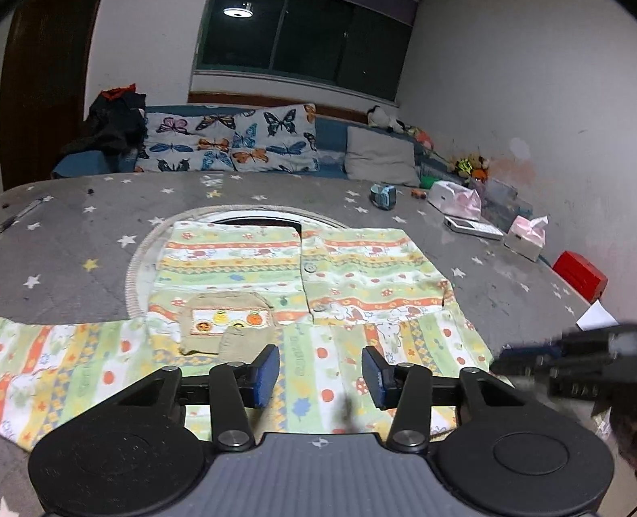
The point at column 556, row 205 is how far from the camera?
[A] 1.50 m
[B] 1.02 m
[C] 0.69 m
A
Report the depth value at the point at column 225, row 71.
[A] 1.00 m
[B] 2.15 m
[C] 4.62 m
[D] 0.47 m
B
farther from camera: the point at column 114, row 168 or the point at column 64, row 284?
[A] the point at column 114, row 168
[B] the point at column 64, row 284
A
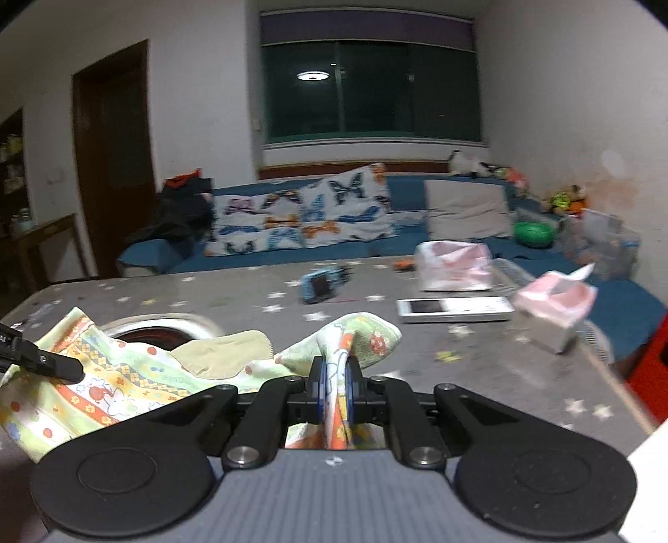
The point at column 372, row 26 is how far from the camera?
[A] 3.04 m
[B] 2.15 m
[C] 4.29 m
B
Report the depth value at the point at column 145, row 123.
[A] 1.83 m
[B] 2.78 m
A
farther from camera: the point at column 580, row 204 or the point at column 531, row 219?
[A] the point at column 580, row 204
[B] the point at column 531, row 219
B
